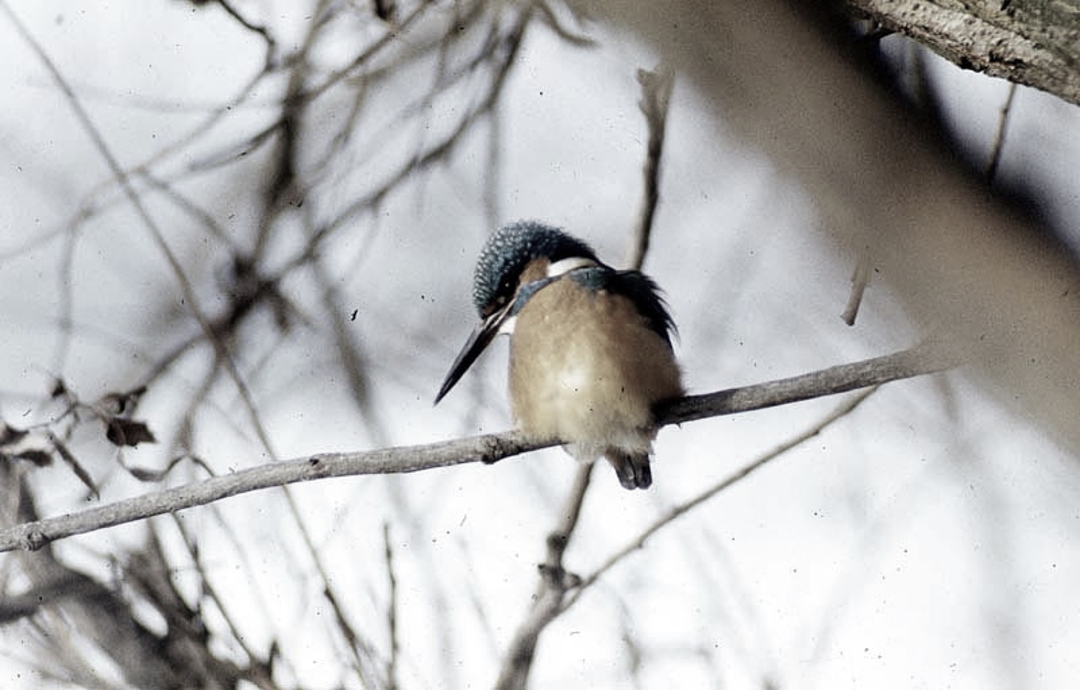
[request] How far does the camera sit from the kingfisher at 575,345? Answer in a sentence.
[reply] From the viewpoint of this photo, the kingfisher at 575,345 is 57.4 centimetres away.
